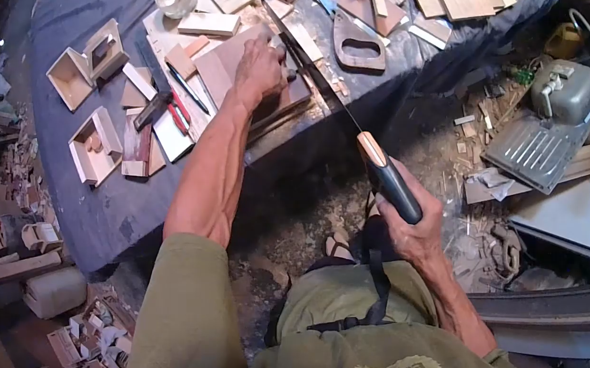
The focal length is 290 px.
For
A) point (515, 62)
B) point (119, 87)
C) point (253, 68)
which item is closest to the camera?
point (253, 68)

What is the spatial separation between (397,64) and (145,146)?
0.533 metres

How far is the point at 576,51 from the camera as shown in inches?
47.37

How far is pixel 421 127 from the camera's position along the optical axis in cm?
127.5

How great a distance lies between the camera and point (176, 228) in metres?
0.263

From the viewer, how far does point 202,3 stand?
0.538 m

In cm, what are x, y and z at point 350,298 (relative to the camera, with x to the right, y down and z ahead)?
(8.4, 17.8, 42.1)

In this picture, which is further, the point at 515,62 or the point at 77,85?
the point at 515,62

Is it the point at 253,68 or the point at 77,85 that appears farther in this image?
the point at 77,85

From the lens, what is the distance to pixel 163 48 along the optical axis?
1.758 feet

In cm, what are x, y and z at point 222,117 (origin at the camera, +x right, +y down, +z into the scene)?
(-9.2, -8.3, 35.6)

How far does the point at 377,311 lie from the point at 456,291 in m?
0.120

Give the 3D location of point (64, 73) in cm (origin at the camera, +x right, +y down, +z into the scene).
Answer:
(-66.8, -30.2, 59.5)

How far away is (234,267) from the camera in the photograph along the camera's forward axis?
1.358m

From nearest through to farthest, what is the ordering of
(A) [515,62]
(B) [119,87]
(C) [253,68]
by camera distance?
1. (C) [253,68]
2. (B) [119,87]
3. (A) [515,62]

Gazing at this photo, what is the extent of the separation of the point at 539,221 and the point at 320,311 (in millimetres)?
1215

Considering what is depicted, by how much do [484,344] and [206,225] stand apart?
382 millimetres

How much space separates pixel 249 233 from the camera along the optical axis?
4.338 ft

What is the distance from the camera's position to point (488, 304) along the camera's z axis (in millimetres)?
1067

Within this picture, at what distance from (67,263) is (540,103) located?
284.0 centimetres

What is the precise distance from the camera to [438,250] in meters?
0.332

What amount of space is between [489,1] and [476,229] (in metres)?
1.101
